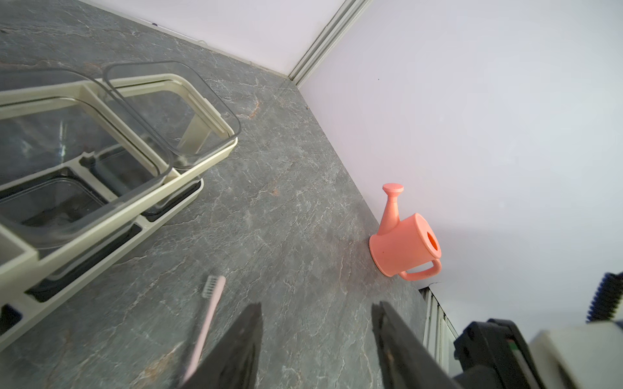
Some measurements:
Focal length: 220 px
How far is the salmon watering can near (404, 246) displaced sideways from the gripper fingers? 18.5 cm to the right.
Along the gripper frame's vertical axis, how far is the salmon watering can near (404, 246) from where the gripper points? 20.8 cm down.
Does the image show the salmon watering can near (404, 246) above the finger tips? Yes.
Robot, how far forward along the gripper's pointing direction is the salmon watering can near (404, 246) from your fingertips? ~28.9 cm.
